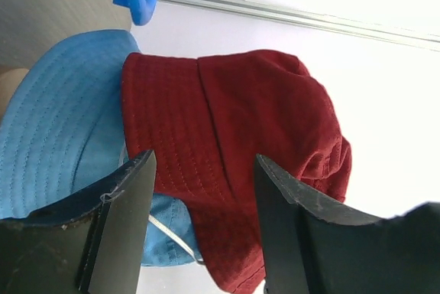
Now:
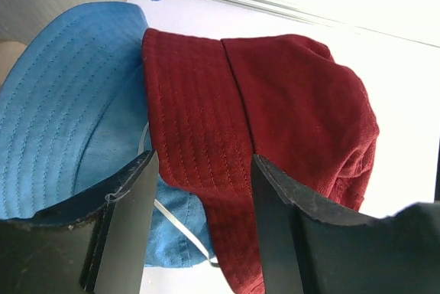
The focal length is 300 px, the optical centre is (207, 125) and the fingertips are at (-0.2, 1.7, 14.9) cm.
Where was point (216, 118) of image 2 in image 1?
[185, 131]
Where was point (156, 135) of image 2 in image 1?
[131, 148]
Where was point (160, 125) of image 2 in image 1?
[135, 139]
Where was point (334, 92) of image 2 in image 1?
[296, 101]
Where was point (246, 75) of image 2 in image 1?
[217, 91]
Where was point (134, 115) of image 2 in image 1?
[118, 130]
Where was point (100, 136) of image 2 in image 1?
[91, 149]
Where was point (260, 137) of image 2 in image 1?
[226, 145]
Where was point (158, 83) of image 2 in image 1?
[133, 102]
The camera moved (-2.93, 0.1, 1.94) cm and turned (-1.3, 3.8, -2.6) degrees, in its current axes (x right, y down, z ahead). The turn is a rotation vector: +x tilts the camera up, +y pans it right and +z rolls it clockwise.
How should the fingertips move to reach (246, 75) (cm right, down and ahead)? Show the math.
In image 1: (217, 91)
Lens distortion: small
Without the rotation = (217, 91) rotated by (1.3, -3.8, 2.6) degrees = (199, 84)
Parallax in x = 199 − 246 = -47 px
Pixels from centre = 199 − 207 = -8 px
Depth = (focal length × move right − pixels from centre × move ahead) ÷ parallax = (300 × (-2.93) − (-8) × 1.94) ÷ (-47) = (-879 − (-15.52)) ÷ (-47) = -863.48 ÷ (-47) = 18.4 cm
Right of the camera = (x − centre x) × depth ÷ focal length = (246 − 207) × 18.4 ÷ 300 = 2.4 cm
Down from the camera = (y − centre y) × depth ÷ focal length = (75 − 125) × 18.4 ÷ 300 = -3.1 cm
Offset = (right, down, depth) − fingertips = (2.4, -3.1, 18.4) − (-0.2, 1.7, 14.9) = (2.6, -4.8, 3.5) cm
Between the fingers? no
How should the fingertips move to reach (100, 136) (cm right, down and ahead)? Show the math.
In image 1: (91, 149)
Lens distortion: small
Without the rotation = (91, 149) rotated by (1.3, -3.8, 2.6) degrees = (67, 137)
Parallax in x = 67 − 100 = -33 px
Pixels from centre = 67 − 207 = -140 px
Depth = (focal length × move right − pixels from centre × move ahead) ÷ parallax = (300 × (-2.93) − (-140) × 1.94) ÷ (-33) = (-879 − (-271.6)) ÷ (-33) = -607.4 ÷ (-33) = 18.4 cm
Right of the camera = (x − centre x) × depth ÷ focal length = (100 − 207) × 18.4 ÷ 300 = -6.6 cm
Down from the camera = (y − centre y) × depth ÷ focal length = (136 − 125) × 18.4 ÷ 300 = 0.7 cm
Offset = (right, down, depth) − fingertips = (-6.6, 0.7, 18.4) − (-0.2, 1.7, 14.9) = (-6.4, -1.0, 3.5) cm
Between the fingers? no
